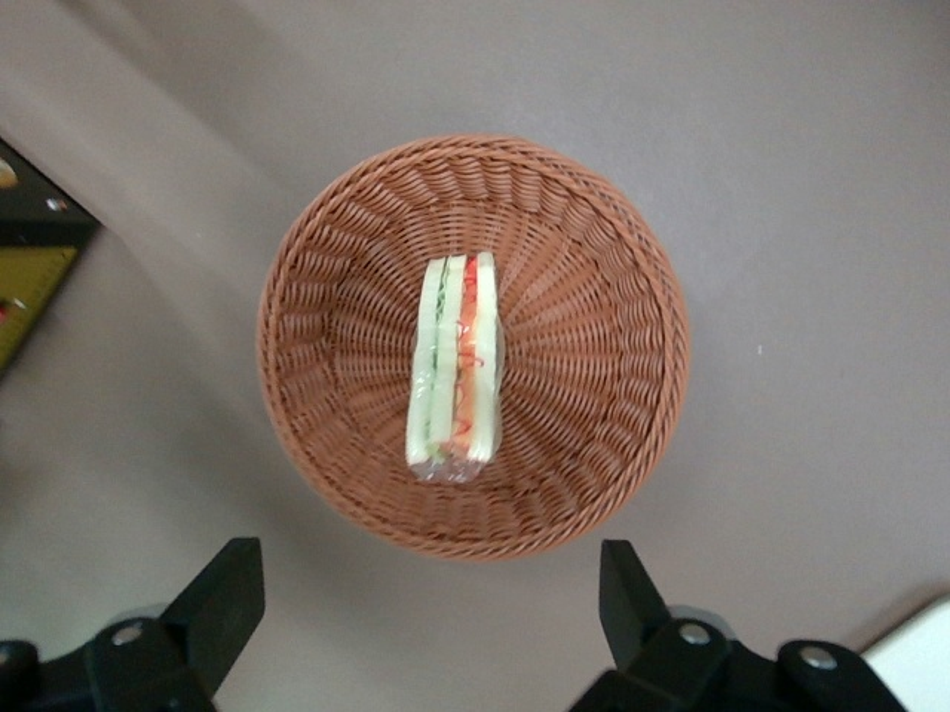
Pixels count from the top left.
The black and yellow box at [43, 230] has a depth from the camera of 40 cm.
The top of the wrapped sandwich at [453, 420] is 12 cm above the work surface.
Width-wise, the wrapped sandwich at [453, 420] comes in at 5 cm.
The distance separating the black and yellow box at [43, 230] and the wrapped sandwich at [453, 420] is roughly 32 cm.
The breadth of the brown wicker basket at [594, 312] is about 29 cm.
